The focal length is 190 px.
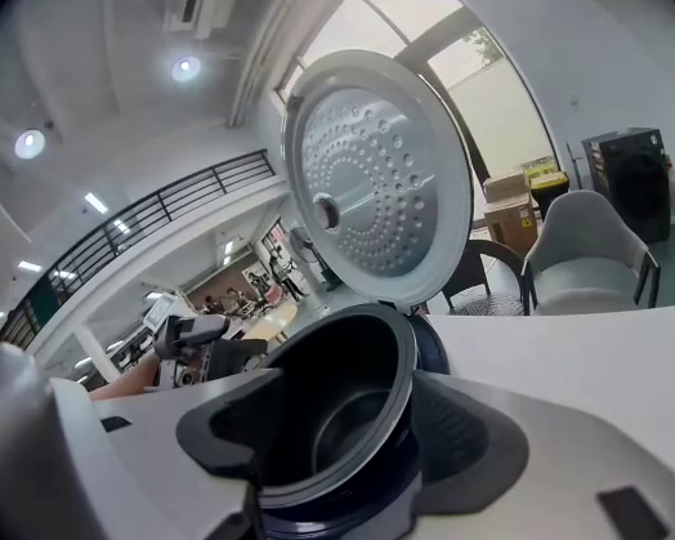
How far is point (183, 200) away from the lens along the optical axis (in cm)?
417.2

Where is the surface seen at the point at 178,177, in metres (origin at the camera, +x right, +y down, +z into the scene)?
(-4.125, -2.432, 4.103)

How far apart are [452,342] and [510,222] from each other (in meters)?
2.25

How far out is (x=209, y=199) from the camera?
4526mm

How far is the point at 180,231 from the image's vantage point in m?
4.02

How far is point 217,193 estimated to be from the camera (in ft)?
15.19

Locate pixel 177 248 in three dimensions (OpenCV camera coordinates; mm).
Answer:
(-3815, -555, 3977)

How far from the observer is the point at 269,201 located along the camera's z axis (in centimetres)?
541.1

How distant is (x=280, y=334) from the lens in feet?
4.21

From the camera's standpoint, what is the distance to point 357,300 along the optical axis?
3.36m

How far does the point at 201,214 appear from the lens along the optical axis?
420.2 centimetres

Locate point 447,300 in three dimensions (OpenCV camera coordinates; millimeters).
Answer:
(630, 174, 1021)

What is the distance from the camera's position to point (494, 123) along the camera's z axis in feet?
6.33
